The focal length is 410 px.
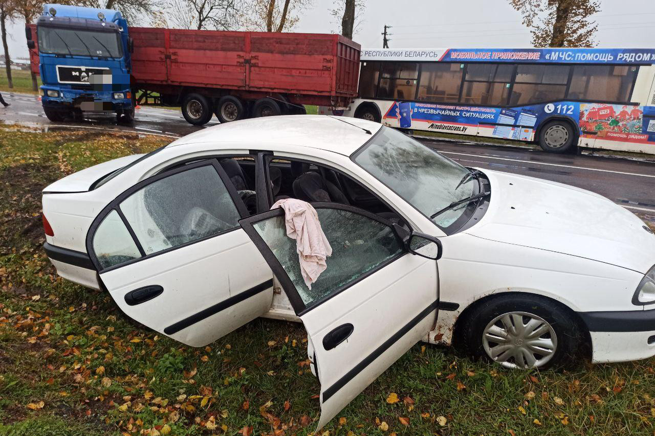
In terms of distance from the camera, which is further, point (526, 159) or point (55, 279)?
point (526, 159)

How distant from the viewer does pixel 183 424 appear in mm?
2412

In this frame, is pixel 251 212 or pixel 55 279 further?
pixel 55 279

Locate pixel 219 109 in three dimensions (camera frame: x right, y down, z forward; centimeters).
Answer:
(-367, -370, 1395)

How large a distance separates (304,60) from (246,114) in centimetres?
278

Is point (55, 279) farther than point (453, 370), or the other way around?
point (55, 279)

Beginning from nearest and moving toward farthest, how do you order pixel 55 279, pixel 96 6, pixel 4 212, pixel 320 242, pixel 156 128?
pixel 320 242, pixel 55 279, pixel 4 212, pixel 156 128, pixel 96 6

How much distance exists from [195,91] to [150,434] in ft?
44.4

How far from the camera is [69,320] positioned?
131 inches

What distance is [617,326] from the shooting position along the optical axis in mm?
2275

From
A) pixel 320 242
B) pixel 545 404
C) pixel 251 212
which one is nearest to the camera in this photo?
pixel 320 242

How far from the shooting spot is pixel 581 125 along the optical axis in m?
11.7

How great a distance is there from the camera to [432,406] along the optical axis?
2.45m

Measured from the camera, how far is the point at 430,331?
2.64 m

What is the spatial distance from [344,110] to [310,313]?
13.8 metres

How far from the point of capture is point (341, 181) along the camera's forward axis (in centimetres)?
369

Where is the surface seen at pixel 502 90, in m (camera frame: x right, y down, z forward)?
(5.39, -3.92, 12.63)

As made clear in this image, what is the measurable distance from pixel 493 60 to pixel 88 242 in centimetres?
1312

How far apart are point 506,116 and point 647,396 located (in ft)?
38.0

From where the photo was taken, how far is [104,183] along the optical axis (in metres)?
3.11

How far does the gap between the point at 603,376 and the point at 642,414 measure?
10.5 inches

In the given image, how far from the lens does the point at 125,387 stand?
8.74 feet

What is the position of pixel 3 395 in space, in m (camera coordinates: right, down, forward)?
(-1.98, 1.09, 2.51)
